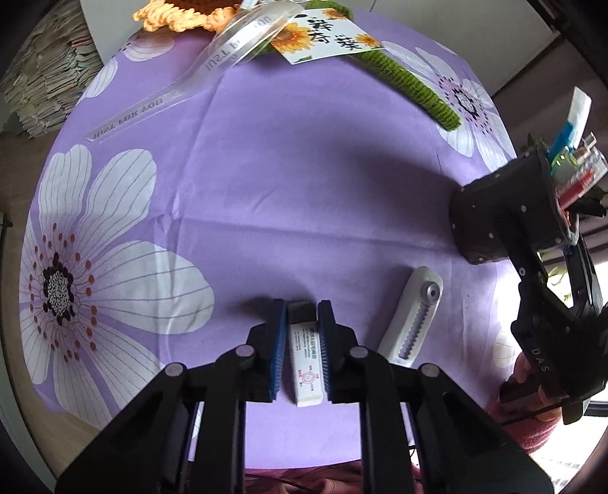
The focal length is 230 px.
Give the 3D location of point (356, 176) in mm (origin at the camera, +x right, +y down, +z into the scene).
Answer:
(35, -49, 151)

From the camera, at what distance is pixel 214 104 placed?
0.143m

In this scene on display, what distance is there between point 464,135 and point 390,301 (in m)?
0.211

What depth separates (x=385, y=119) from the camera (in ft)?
0.559

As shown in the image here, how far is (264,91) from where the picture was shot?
0.153 meters

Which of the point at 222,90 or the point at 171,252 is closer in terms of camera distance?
the point at 171,252

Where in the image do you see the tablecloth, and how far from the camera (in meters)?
(289,182), 0.141 meters

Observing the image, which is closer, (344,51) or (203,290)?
(203,290)

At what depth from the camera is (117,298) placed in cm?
10.7

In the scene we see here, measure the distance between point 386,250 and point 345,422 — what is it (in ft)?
0.384

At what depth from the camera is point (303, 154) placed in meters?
0.147

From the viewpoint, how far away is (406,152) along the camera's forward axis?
16.6 centimetres

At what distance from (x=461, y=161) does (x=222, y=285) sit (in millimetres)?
234

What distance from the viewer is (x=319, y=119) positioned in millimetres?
156

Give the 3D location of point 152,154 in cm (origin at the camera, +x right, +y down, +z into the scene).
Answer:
(-10.6, -6.5, 12.7)

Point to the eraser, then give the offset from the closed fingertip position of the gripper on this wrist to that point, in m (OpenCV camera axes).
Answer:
(306, 365), offset (0.001, 0.028, -0.016)

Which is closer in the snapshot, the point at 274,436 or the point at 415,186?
the point at 274,436

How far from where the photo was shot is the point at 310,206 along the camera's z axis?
0.461 ft

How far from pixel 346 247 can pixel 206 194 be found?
91 mm
